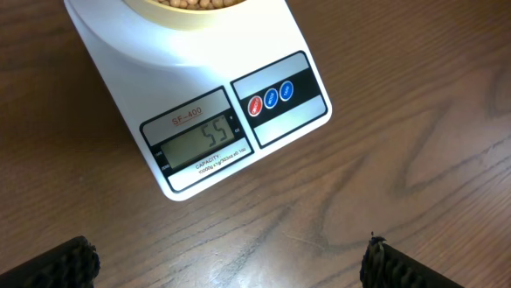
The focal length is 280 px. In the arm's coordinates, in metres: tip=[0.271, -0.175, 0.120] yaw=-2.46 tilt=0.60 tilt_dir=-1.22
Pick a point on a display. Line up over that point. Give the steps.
Display: at (201, 140)
Spot straight below the gripper: (196, 218)
Offset right in the image ≈ 0.000 m
Offset up in the image ≈ 0.058 m
Image right, in the arm's axes = (cos(yaw), sin(yaw)) = (cos(-2.46), sin(-2.46)) = (-0.777, -0.630)
Image up, in the arm's axes = (-sin(yaw), cos(yaw)) = (0.630, -0.777)
Move = offset right · image right + offset up · image up = 0.000 · (-0.777, -0.630) + 0.058 · (0.630, -0.777) = (0.037, -0.045) m
New position = tip + move = (0.271, -0.175) + (0.037, -0.045) = (0.308, -0.220) m
Distance to move = √(0.037² + (-0.045)²) = 0.058 m
Already lined up (within 0.02 m)? 0.058 ≥ 0.02, so no
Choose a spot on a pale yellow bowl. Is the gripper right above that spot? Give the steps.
Pale yellow bowl: at (180, 18)
Spot straight below the gripper: (196, 218)
Offset right in the image ≈ -0.019 m
Offset up in the image ≈ 0.115 m
Image right, in the arm's axes = (cos(yaw), sin(yaw)) = (cos(-2.46), sin(-2.46)) = (-0.777, -0.630)
Image up, in the arm's axes = (-sin(yaw), cos(yaw)) = (0.630, -0.777)
Move = offset right · image right + offset up · image up = -0.019 · (-0.777, -0.630) + 0.115 · (0.630, -0.777) = (0.087, -0.077) m
New position = tip + move = (0.271, -0.175) + (0.087, -0.077) = (0.358, -0.252) m
Distance to move = √(0.087² + (-0.077)²) = 0.116 m
Lined up (within 0.02 m)? 0.116 ≥ 0.02, so no
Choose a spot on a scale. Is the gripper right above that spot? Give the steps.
Scale: at (217, 87)
Spot straight below the gripper: (196, 218)
Offset right in the image ≈ 0.010 m
Offset up in the image ≈ 0.096 m
Image right, in the arm's axes = (cos(yaw), sin(yaw)) = (cos(-2.46), sin(-2.46)) = (-0.777, -0.630)
Image up, in the arm's axes = (-sin(yaw), cos(yaw)) = (0.630, -0.777)
Move = offset right · image right + offset up · image up = 0.010 · (-0.777, -0.630) + 0.096 · (0.630, -0.777) = (0.053, -0.081) m
New position = tip + move = (0.271, -0.175) + (0.053, -0.081) = (0.324, -0.256) m
Distance to move = √(0.053² + (-0.081)²) = 0.097 m
Lined up (within 0.02 m)? 0.097 ≥ 0.02, so no
